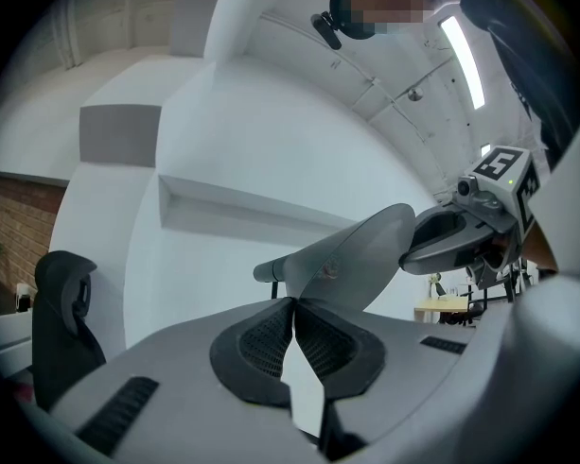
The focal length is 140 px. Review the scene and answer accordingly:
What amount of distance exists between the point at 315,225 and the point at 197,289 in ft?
2.191

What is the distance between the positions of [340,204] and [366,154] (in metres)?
0.796

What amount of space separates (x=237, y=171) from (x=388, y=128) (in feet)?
7.421

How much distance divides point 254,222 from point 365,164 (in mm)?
1013

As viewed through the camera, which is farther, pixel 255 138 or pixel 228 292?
pixel 255 138

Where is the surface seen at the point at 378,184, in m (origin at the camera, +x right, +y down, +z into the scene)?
(0.743, -0.394, 1.042)

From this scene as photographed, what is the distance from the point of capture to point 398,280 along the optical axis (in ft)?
3.598

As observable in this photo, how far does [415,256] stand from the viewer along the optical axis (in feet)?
0.361

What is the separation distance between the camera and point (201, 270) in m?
0.507

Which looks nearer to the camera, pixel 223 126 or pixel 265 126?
pixel 223 126

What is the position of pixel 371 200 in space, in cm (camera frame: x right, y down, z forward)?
(57.0, -21.7, 90.5)

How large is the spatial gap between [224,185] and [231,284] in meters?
0.391

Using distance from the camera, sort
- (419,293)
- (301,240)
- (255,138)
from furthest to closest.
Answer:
(419,293) → (301,240) → (255,138)

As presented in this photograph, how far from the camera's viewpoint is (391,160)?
1.458 metres

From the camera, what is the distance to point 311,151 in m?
0.744

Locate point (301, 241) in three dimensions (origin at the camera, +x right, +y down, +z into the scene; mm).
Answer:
(60, 50, 752)

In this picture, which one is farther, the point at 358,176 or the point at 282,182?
the point at 358,176

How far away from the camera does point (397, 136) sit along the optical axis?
1.579 metres

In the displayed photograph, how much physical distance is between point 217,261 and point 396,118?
2.492 metres

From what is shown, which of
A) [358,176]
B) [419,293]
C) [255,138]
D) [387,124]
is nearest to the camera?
[255,138]

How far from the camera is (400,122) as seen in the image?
1338 mm

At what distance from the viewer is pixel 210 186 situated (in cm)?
46.9

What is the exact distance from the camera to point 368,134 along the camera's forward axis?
133.9 centimetres
